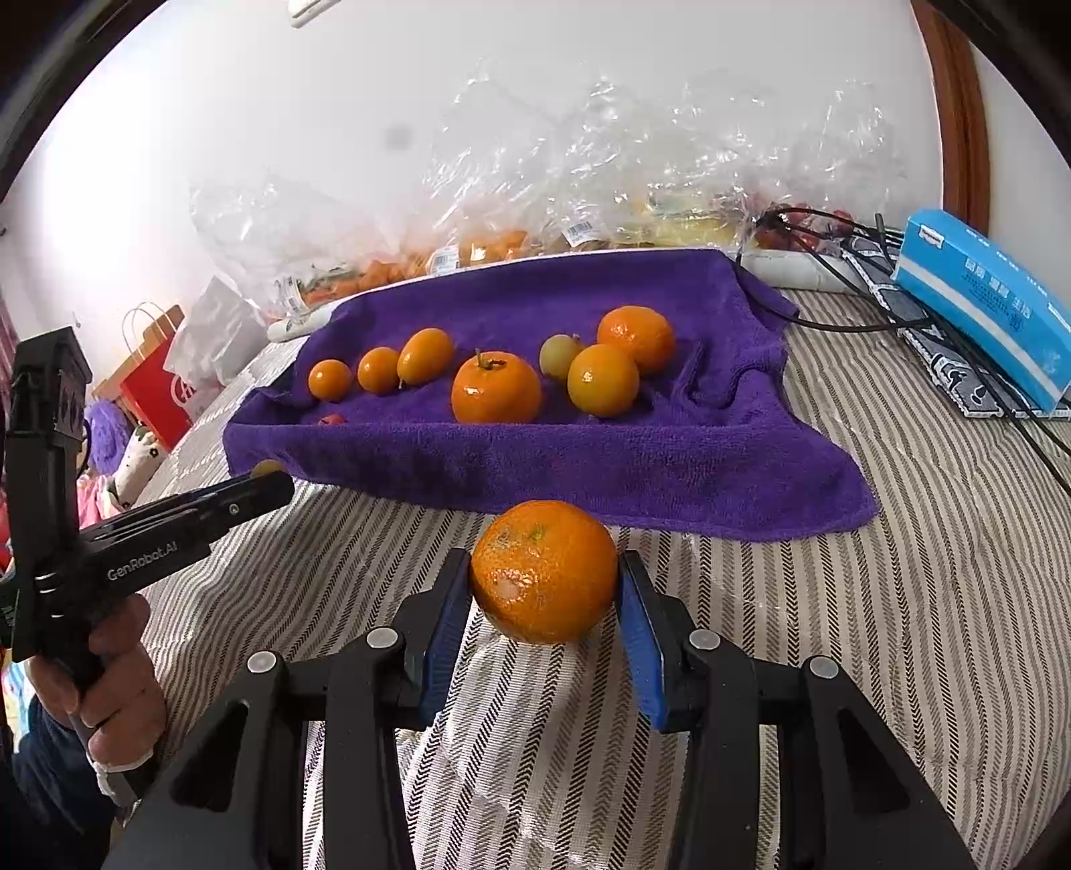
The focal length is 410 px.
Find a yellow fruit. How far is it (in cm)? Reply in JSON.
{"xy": [604, 375], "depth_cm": 18.1}
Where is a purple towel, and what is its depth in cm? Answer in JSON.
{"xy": [711, 454], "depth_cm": 13.0}
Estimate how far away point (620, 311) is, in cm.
20.6
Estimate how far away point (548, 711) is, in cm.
11.2
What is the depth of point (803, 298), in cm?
25.8
